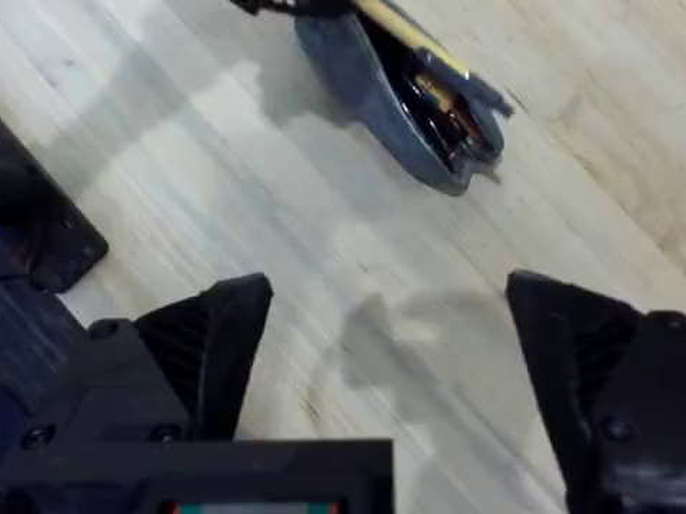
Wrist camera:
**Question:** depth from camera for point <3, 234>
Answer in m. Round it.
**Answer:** 0.52 metres

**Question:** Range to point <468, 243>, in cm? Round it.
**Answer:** 48 centimetres

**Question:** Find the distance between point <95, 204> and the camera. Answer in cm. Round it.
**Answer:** 53 centimetres

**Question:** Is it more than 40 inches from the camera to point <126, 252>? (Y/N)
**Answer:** N

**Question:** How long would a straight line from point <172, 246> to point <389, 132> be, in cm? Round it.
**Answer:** 23 centimetres

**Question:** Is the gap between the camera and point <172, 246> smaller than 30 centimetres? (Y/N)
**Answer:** N

